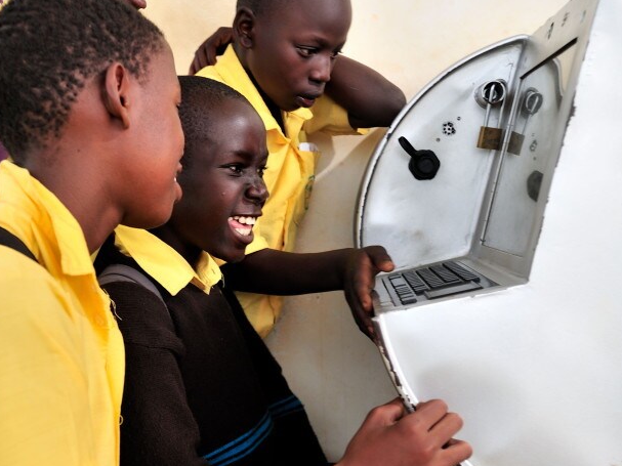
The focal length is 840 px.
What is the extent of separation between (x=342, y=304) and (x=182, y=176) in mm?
604

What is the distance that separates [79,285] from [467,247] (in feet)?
2.36

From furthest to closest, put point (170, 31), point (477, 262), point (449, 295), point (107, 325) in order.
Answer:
point (170, 31) > point (477, 262) > point (449, 295) > point (107, 325)

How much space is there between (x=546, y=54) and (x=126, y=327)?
2.24 ft

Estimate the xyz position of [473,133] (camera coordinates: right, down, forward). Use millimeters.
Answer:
(255, -156, 1346)

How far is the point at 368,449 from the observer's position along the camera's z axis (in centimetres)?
83

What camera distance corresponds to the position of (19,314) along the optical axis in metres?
0.58

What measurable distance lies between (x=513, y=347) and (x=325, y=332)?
2.59ft

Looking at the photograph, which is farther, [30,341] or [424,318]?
[424,318]

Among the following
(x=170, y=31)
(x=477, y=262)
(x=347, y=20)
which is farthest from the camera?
(x=170, y=31)

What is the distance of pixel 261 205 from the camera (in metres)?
1.18

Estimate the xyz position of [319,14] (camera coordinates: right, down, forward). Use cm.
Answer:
(1, -37, 142)

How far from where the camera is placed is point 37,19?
75 centimetres

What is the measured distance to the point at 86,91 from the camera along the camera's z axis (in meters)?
0.75

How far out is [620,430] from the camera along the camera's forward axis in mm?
880

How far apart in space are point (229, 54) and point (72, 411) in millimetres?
971

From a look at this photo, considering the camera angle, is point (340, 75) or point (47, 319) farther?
point (340, 75)

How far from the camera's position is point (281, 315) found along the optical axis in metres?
1.66

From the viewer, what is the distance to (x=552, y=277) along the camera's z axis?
2.92ft

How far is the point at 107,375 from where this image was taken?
0.77m

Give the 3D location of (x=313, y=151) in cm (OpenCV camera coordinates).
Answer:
(0, -15, 156)

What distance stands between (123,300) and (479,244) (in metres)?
0.57

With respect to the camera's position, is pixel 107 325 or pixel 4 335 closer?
pixel 4 335
